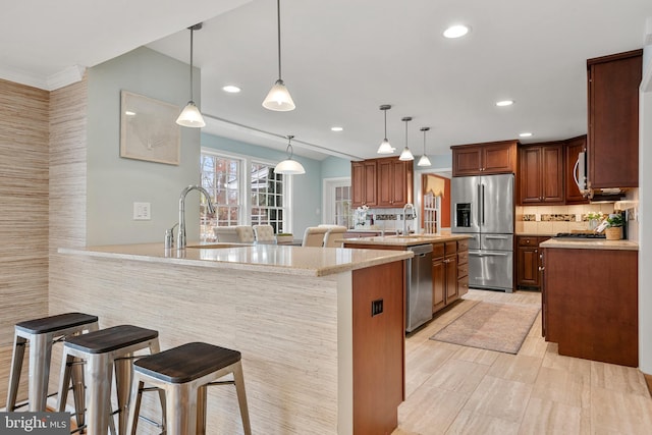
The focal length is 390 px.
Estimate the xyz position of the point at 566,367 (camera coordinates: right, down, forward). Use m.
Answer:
(1.77, 1.10, 2.83)

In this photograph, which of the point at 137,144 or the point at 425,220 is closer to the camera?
the point at 137,144

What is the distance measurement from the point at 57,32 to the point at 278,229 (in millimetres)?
6079

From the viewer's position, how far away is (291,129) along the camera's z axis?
17.6ft

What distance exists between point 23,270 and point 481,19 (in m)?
3.22

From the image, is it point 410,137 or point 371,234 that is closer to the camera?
point 410,137

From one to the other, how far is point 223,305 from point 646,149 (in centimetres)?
286

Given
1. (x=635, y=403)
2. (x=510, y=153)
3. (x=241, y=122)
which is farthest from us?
(x=510, y=153)

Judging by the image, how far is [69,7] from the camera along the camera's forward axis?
5.65ft

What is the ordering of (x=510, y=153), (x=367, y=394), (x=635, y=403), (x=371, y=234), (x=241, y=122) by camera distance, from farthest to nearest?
1. (x=371, y=234)
2. (x=510, y=153)
3. (x=241, y=122)
4. (x=635, y=403)
5. (x=367, y=394)

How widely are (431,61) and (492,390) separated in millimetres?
2388

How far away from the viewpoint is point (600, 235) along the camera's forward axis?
4039mm

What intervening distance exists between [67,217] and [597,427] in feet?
10.6

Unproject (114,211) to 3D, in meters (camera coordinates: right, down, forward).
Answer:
(-1.33, -0.04, 2.43)

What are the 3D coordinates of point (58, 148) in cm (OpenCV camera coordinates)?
(-169, -44, 244)

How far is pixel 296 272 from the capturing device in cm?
131

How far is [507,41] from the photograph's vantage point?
2643 millimetres

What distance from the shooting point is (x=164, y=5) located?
5.83 ft

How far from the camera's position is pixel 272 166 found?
7.58 meters

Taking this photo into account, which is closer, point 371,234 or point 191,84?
point 191,84

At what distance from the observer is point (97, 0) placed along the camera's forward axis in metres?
1.68

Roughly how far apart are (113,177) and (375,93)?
2446mm

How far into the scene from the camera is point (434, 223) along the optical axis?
814 centimetres
